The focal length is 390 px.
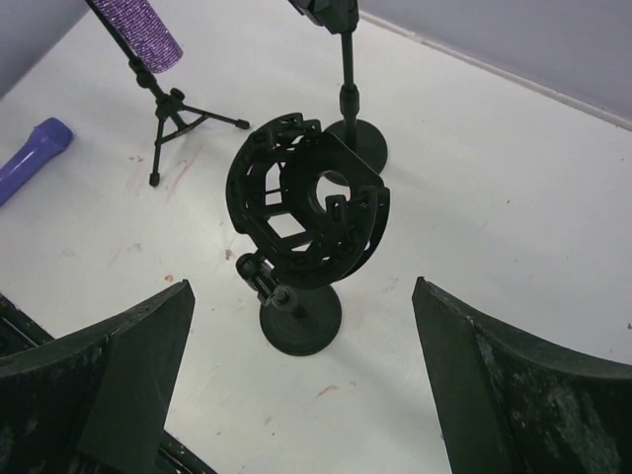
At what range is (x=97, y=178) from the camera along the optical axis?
624 millimetres

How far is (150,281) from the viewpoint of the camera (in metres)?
0.560

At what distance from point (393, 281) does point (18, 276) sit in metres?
0.561

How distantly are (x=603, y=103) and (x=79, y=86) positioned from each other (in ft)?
2.864

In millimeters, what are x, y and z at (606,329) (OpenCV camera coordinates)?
(367, 115, 487)

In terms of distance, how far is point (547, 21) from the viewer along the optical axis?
0.532 metres

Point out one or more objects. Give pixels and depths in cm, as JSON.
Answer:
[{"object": "empty shock-mount stand", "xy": [307, 212], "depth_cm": 27.4}]

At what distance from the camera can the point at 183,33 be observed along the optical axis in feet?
2.317

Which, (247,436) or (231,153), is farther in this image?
(231,153)

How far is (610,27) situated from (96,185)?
0.770 m

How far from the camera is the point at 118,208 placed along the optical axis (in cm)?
60.3

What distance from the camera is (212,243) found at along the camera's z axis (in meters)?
0.571

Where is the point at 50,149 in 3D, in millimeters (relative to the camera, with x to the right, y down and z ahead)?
(-433, -145, 619)

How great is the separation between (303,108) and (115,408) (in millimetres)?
596

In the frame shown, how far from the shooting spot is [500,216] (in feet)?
1.791

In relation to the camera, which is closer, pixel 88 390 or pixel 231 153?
pixel 88 390

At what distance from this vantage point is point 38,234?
601 mm

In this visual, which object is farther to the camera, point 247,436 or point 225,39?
point 225,39
